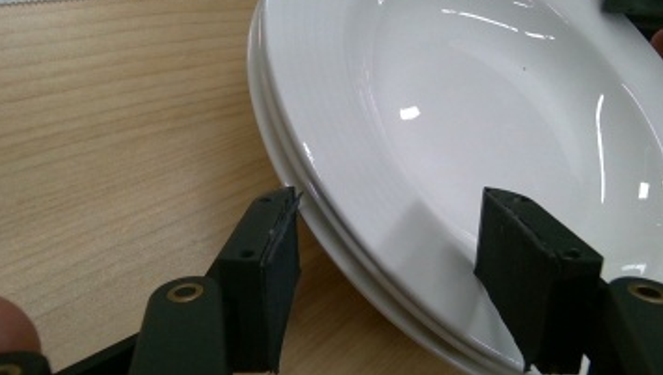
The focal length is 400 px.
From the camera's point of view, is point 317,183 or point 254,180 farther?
point 254,180

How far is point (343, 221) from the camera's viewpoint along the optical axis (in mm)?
103

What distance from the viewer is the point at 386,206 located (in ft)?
0.36

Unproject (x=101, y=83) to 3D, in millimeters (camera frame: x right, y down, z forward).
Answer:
(-78, -36, 142)

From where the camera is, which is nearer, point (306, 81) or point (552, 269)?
point (552, 269)

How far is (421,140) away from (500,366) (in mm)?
88

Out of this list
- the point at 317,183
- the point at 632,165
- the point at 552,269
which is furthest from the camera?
the point at 632,165

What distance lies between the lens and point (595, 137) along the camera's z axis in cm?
18.2

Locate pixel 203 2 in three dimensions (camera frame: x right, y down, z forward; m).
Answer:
(-0.056, -0.082, 0.183)

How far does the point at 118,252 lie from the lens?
0.383 feet

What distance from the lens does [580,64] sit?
0.19 m

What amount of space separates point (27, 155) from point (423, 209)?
0.374ft

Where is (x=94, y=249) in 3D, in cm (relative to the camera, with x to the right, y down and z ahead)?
(-6.6, 1.7, 11.5)

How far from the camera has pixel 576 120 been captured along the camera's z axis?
0.18m

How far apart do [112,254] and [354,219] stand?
7.0cm

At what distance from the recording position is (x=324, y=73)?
0.12 m

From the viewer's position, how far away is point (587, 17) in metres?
0.19

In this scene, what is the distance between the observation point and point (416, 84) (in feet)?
0.54

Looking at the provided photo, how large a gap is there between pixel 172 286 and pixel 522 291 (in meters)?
0.06

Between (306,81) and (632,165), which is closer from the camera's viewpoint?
(306,81)

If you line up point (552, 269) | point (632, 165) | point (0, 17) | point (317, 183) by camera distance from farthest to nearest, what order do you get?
point (632, 165) → point (0, 17) → point (317, 183) → point (552, 269)

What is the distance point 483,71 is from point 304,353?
0.466ft
